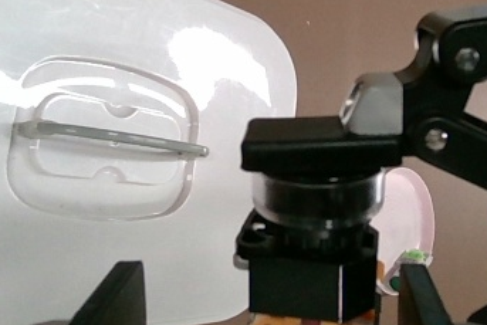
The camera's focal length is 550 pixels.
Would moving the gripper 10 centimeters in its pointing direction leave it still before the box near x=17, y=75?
Yes
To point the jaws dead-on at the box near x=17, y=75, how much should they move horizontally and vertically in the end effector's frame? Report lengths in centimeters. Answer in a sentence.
The planar move that aligns the end effector with the box near x=17, y=75 is 14.8 centimeters to the left and 6.1 centimeters up.
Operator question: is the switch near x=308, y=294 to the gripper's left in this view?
No
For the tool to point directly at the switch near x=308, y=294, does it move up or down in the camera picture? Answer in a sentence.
Aiming the end effector at the switch near x=308, y=294 requires, in the camera image, a move up.
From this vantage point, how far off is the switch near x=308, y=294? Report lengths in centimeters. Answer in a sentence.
Judging by eye, the switch near x=308, y=294 is 13.0 centimeters from the camera.
